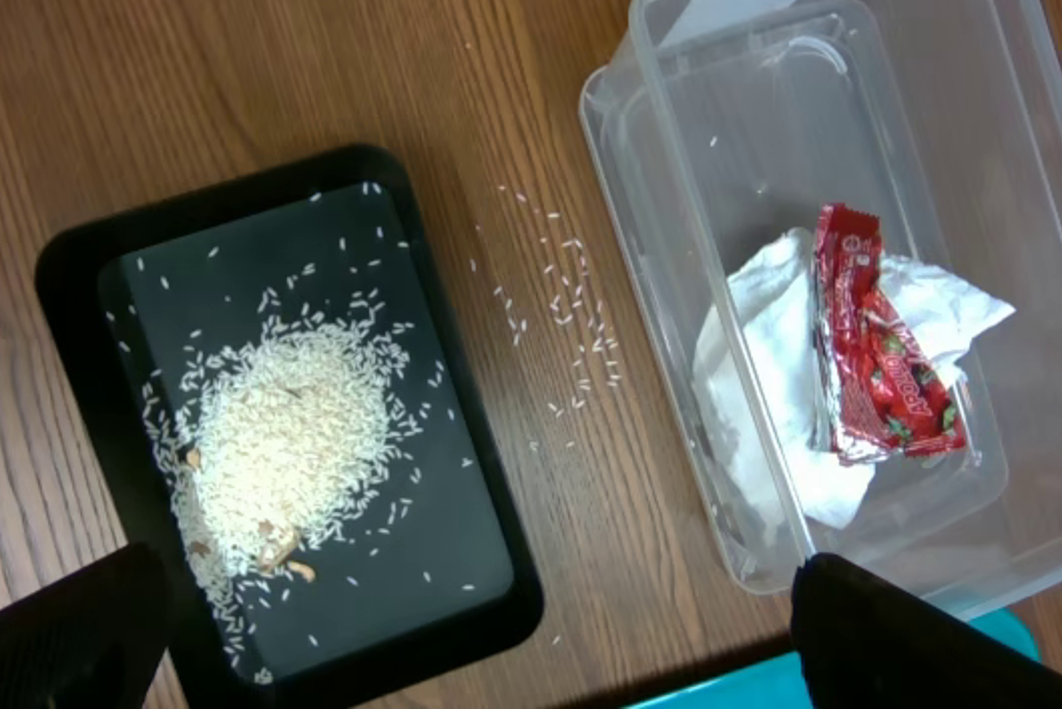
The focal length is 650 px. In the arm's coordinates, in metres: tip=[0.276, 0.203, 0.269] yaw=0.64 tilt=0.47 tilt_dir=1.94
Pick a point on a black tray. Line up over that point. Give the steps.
Black tray: at (400, 627)
Where the gripper would land: (418, 406)
Gap right in the picture: about -0.009 m
Gap up in the picture: about -0.126 m
Picture right, in the arm's axes = (cos(yaw), sin(yaw)) = (cos(0.64), sin(0.64)) = (0.802, 0.597)
Picture up, in the arm's axes = (-sin(yaw), cos(yaw)) = (-0.597, 0.802)
Move = gap right * picture right + gap up * picture up = -0.009 * (0.802, 0.597) + (-0.126) * (-0.597, 0.802) = (0.068, -0.106) m
Goal = tip + move = (0.276, 0.203) + (0.068, -0.106) = (0.344, 0.097) m
Distance to move = sqrt(0.068^2 + (-0.106)^2) = 0.126 m
Already lined up (within 0.02 m)? 0.126 >= 0.02, so no
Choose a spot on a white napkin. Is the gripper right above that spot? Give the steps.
White napkin: at (950, 310)
Where the gripper would land: (418, 406)
Gap right in the picture: about 0.278 m
Gap up in the picture: about 0.056 m
Picture right, in the arm's axes = (cos(yaw), sin(yaw)) = (cos(0.64), sin(0.64)) = (0.802, 0.597)
Picture up, in the arm's axes = (-sin(yaw), cos(yaw)) = (-0.597, 0.802)
Move = gap right * picture right + gap up * picture up = 0.278 * (0.802, 0.597) + 0.056 * (-0.597, 0.802) = (0.190, 0.211) m
Goal = tip + move = (0.276, 0.203) + (0.190, 0.211) = (0.466, 0.414) m
Distance to move = sqrt(0.190^2 + 0.211^2) = 0.284 m
Lined up (within 0.02 m)? 0.284 >= 0.02, so no
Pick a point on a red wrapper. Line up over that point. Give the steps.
Red wrapper: at (888, 410)
Where the gripper would land: (418, 406)
Gap right in the picture: about 0.237 m
Gap up in the picture: about 0.003 m
Picture right, in the arm's axes = (cos(yaw), sin(yaw)) = (cos(0.64), sin(0.64)) = (0.802, 0.597)
Picture up, in the arm's axes = (-sin(yaw), cos(yaw)) = (-0.597, 0.802)
Move = gap right * picture right + gap up * picture up = 0.237 * (0.802, 0.597) + 0.003 * (-0.597, 0.802) = (0.188, 0.144) m
Goal = tip + move = (0.276, 0.203) + (0.188, 0.144) = (0.464, 0.347) m
Distance to move = sqrt(0.188^2 + 0.144^2) = 0.237 m
Already lined up (within 0.02 m)? 0.237 >= 0.02, so no
